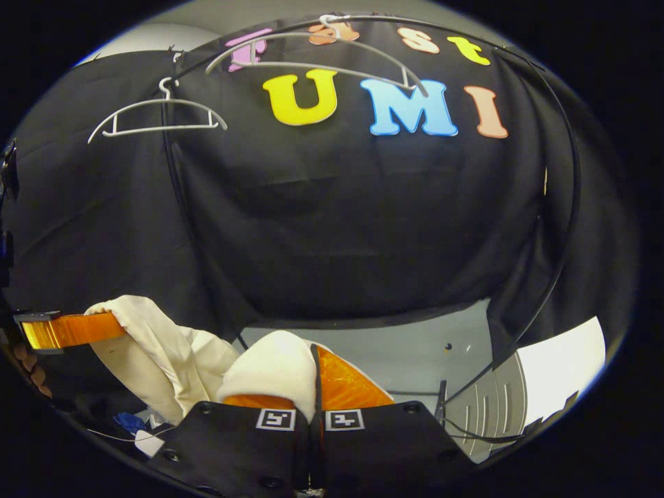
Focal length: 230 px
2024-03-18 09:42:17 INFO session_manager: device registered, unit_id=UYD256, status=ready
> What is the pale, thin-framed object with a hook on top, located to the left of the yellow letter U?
It is a clothes hanger.
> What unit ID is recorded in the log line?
The recorded unit ID is UYD256.
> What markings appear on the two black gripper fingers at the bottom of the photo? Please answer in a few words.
Black-and-white square markers
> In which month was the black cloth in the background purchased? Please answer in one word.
Unknown
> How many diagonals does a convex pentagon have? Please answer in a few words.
Five diagonals
> How much farther into the scene does the spot at (390, 353) lie than the point at (440, 228)?
approx. 16.4 centimeters
> Give me the depth of the point at (177, 289).
approx. 100.5 centimeters
